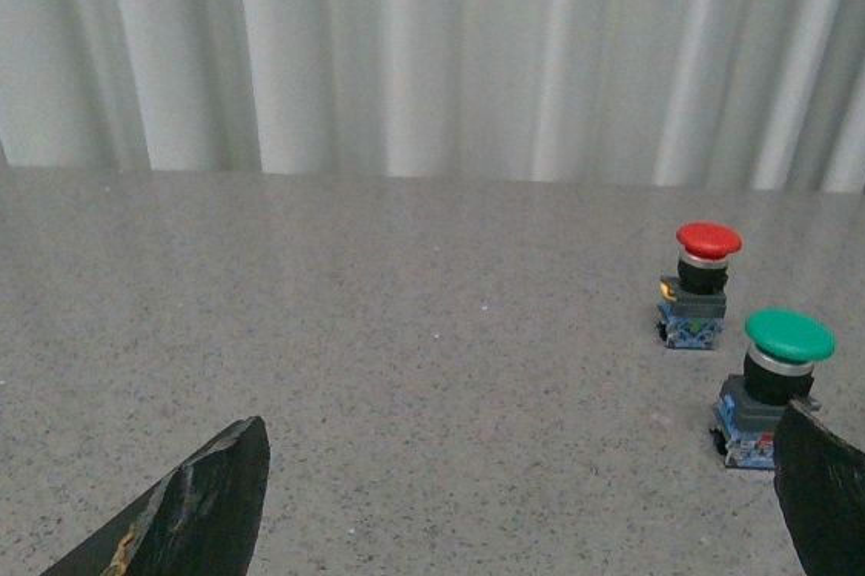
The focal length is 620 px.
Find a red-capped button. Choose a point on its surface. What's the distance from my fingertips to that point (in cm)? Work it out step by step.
Where the fingertips would meet: at (507, 431), depth ≈ 10.2 cm
Red-capped button: at (709, 240), depth ≈ 36.9 cm
Ahead = object depth − fingertip depth = 36.9 − 10.2 = 26.7 cm
Right of the fingertips ≈ 14.5 cm
Down from the fingertips ≈ -5.9 cm
Straight-line distance = √(ahead² + right² + down²) = √(26.7² + 14.5² + (-5.9)²) = 31.0 cm
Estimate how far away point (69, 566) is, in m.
0.07
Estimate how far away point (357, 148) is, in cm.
70.1
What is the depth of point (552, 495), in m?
0.29
